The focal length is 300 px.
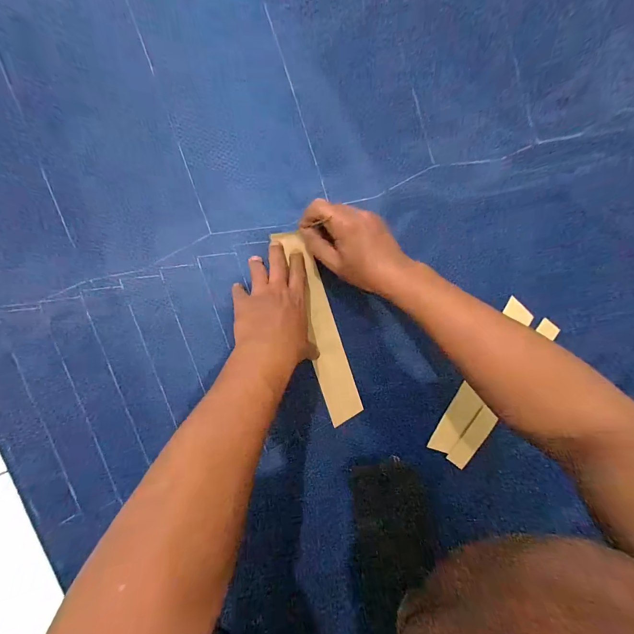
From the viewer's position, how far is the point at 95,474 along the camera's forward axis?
0.381 metres

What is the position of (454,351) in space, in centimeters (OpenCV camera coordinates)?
(13.8, 3.5, 30.5)

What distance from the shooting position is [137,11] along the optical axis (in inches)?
14.34

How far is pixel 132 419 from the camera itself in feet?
1.262

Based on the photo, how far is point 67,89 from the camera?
36.3 centimetres

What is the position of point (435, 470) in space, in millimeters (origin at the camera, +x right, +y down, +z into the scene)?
(166, 214, 426)

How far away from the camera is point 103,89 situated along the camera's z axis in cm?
37.3

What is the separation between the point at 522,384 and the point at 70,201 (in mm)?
534

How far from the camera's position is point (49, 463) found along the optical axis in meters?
0.377

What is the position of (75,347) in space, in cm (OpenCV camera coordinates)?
(-30.0, 3.8, 37.8)

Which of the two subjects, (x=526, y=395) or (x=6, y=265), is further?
(x=6, y=265)

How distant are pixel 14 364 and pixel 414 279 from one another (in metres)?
0.480

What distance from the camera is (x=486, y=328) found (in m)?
0.293

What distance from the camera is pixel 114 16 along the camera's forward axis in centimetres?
36.1

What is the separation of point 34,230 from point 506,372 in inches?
21.25

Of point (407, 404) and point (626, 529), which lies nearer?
point (626, 529)

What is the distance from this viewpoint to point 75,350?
0.378 metres

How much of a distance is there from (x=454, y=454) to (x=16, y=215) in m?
0.637

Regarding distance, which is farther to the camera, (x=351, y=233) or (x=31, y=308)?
(x=31, y=308)

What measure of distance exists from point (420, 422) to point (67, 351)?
18.66 inches
